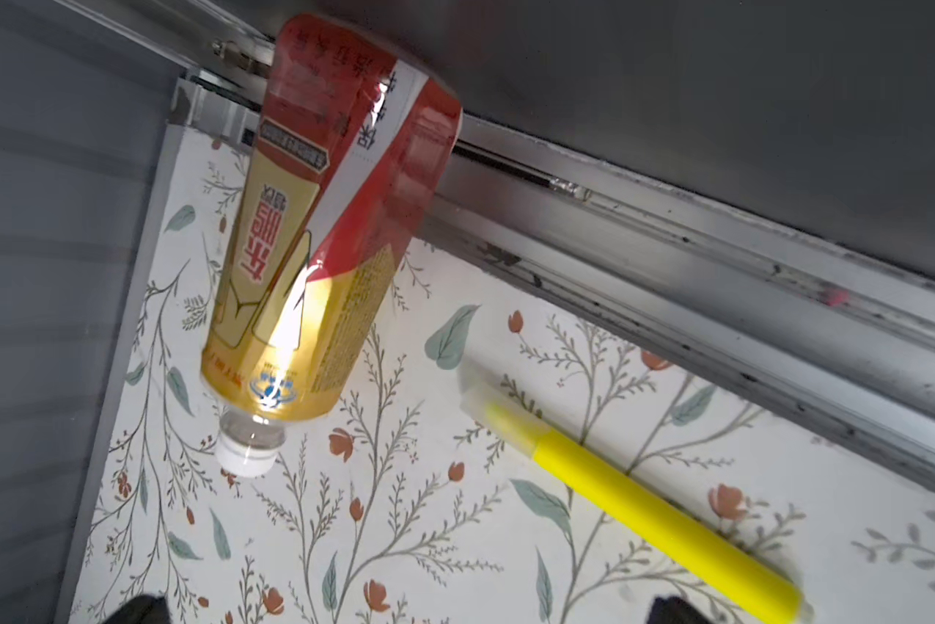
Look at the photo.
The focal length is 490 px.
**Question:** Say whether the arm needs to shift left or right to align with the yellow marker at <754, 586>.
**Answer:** right

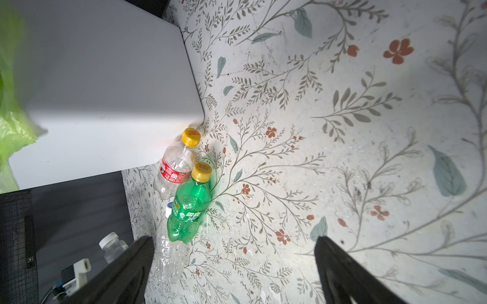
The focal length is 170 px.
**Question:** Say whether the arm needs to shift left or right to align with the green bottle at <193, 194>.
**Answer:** left

